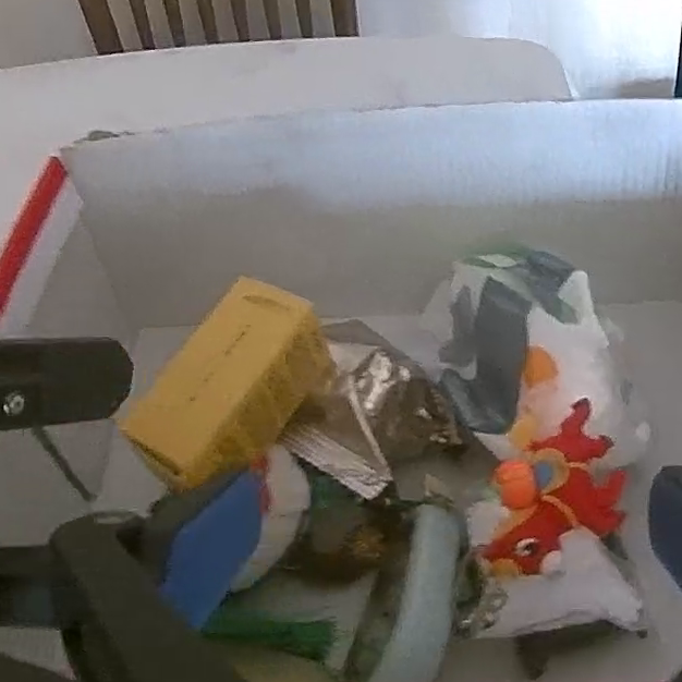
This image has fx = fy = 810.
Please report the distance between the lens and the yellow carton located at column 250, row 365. approx. 245 mm
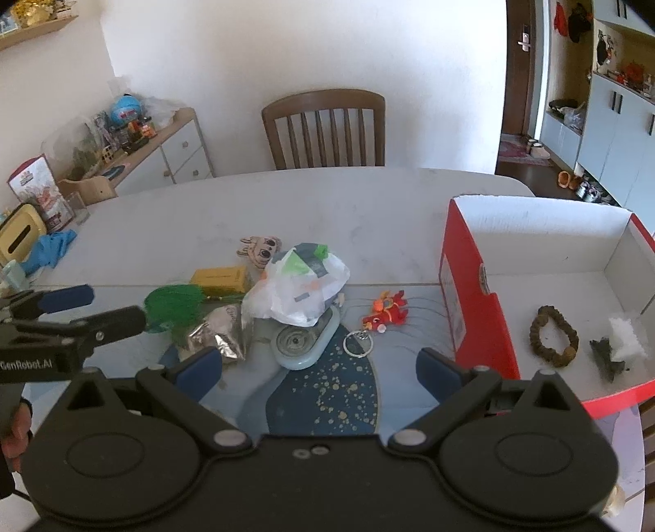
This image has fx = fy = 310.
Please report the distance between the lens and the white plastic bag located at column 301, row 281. approx. 283 mm
